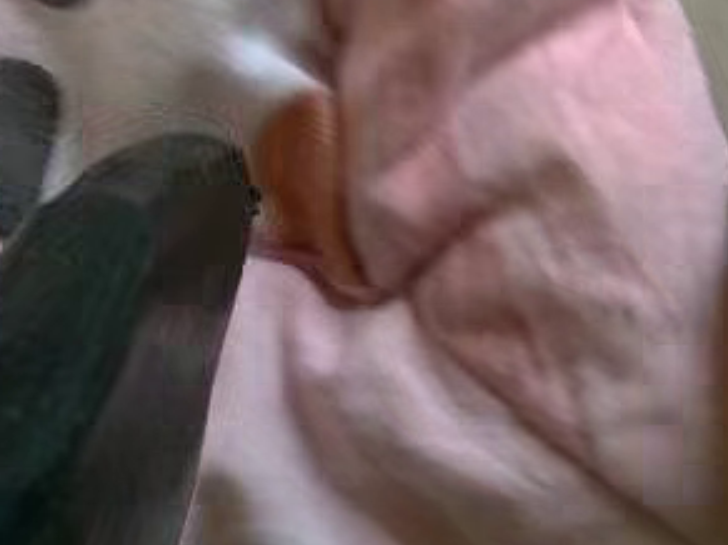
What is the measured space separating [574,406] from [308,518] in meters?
0.03

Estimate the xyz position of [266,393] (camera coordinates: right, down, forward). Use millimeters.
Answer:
(-10, 12, 105)

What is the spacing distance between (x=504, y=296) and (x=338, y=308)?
0.02 m

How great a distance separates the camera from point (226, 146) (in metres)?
0.10

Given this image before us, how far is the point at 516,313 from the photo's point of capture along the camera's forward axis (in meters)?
0.10

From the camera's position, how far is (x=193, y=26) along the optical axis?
105 millimetres

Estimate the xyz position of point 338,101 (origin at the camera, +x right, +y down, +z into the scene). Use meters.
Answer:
(-0.003, -0.019, 0.108)

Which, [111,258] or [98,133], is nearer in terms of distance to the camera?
[111,258]

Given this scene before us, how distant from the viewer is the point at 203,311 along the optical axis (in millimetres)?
96

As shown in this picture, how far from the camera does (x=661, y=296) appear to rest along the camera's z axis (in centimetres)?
9.4

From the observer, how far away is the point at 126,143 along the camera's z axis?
0.350 feet

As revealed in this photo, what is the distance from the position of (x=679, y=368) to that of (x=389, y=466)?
3.0 cm

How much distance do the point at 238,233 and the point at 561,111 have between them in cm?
3.6

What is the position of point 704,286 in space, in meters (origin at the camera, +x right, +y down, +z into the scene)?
(0.033, 0.001, 0.095)

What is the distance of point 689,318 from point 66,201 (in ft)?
0.19

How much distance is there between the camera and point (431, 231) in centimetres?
10.3

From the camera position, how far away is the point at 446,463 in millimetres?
99

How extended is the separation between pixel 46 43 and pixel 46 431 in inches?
2.22

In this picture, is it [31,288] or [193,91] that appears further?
[193,91]

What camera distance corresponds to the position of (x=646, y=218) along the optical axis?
0.10m

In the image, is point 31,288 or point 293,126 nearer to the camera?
point 31,288
